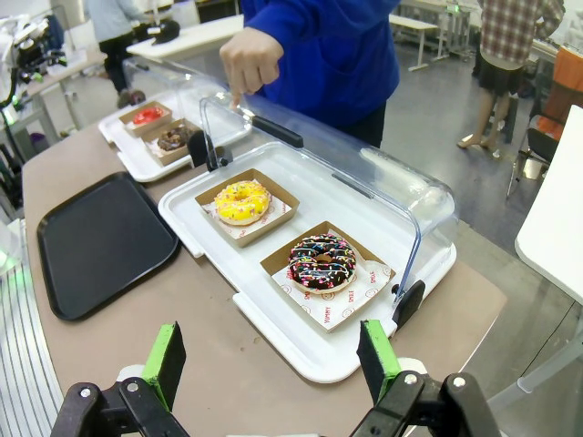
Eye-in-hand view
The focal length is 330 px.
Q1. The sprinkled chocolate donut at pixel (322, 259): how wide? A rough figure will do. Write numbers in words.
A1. Four inches

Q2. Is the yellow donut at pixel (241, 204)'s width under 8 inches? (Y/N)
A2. Y

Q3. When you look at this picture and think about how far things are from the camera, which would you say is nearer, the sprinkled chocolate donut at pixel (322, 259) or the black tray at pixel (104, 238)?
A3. The sprinkled chocolate donut

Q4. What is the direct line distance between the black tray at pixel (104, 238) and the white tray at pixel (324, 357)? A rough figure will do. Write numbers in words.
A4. Eighteen inches

